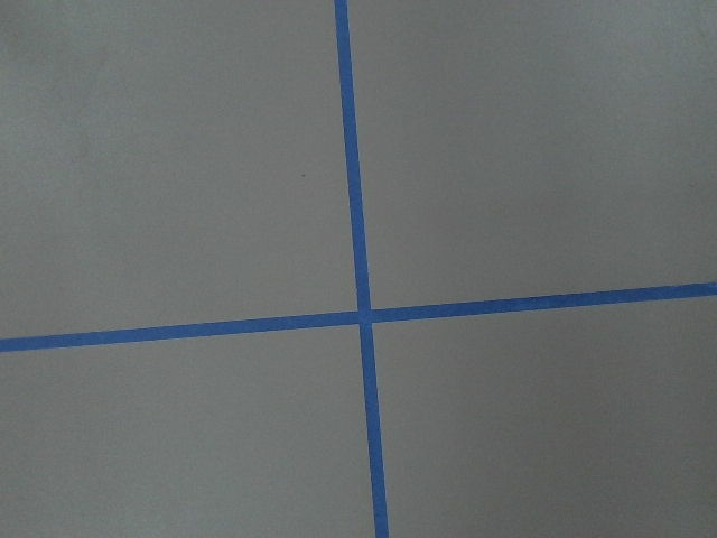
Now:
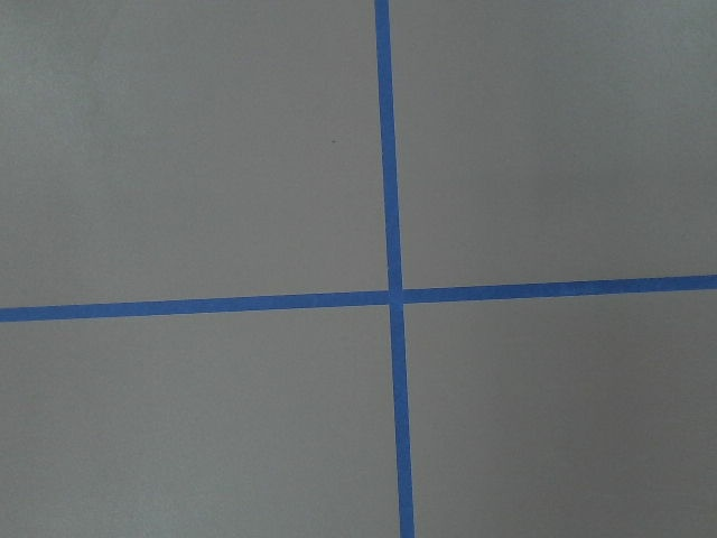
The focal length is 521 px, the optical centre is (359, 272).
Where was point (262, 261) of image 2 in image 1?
[240, 288]
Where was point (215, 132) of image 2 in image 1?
[194, 170]
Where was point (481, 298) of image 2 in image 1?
[444, 315]
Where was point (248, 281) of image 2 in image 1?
[227, 307]
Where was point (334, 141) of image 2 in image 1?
[304, 175]
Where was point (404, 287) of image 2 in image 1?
[373, 307]
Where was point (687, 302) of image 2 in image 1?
[636, 312]
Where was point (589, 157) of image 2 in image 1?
[539, 182]
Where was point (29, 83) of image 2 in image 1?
[23, 131]
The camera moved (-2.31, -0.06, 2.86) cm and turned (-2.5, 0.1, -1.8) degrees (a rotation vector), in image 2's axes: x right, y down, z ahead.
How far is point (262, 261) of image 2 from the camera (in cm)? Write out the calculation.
Same point in image 1: (240, 288)
Lens distortion: small
With the camera's turn undone = (240, 288) rotated by (2.5, -0.1, 1.8) degrees = (239, 262)
Disparity in x = 239 − 262 = -23 px
Pixels from centre = 239 − 359 = -120 px
Depth = (focal length × move right − pixels from centre × move ahead) / disparity = (521 × (-2.31) − (-120) × 2.86) / (-23) = (-1203.51 − (-343.2)) / (-23) = -860.31 / (-23) = 37.4 cm
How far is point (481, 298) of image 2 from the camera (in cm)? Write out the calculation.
Same point in image 1: (444, 315)
Lens distortion: small
With the camera's turn undone = (444, 315) rotated by (2.5, -0.1, 1.8) degrees = (442, 295)
Disparity in x = 442 − 481 = -39 px
Pixels from centre = 442 − 359 = 83 px
Depth = (focal length × move right − pixels from centre × move ahead) / disparity = (521 × (-2.31) − 83 × 2.86) / (-39) = (-1203.51 − 237.38) / (-39) = -1440.89 / (-39) = 36.9 cm
